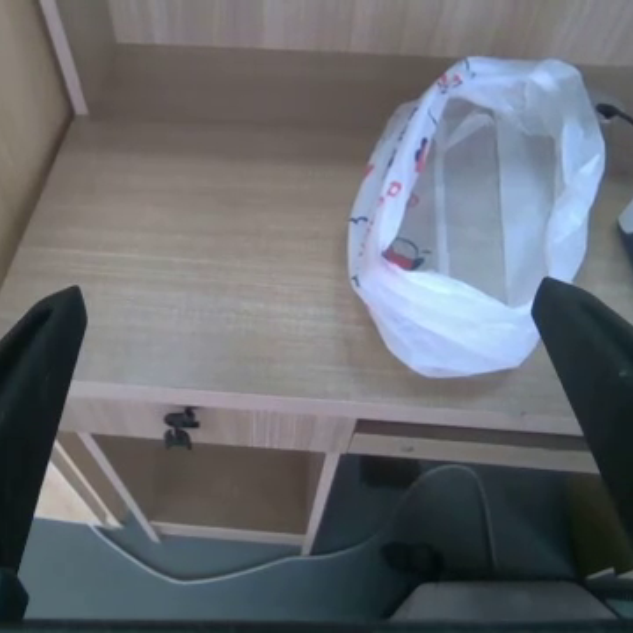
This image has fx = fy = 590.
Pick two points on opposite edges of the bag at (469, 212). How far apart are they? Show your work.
Actual size: about 19.2 cm
Edge pixels: (360, 188), (586, 239)
Size in pixels = sqrt((586 - 360)^2 + (239 - 188)^2) = 232 px
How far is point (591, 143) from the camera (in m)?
0.539
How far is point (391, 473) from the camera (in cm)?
116.3
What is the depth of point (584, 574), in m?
1.046
